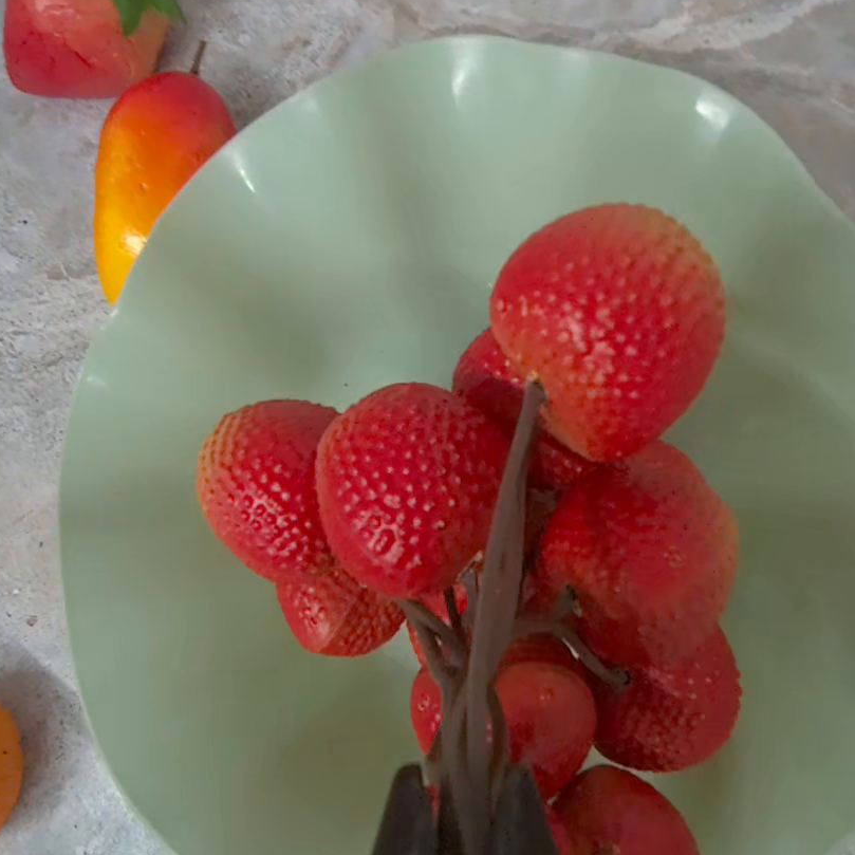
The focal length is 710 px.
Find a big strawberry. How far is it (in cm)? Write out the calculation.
Location: (642, 531)
Endpoints: (570, 488), (716, 627)
Apparent span = sqrt((716 - 570)^2 + (627 - 488)^2) = 202 px
Real span: about 3.7 cm
Distance = focal length * real span / apparent span = 710 * 3.7 / 202 = 13.0 cm
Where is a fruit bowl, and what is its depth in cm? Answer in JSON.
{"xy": [324, 254], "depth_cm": 23.8}
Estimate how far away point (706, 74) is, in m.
0.253
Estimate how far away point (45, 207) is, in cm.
28.6
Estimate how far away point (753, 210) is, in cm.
19.3
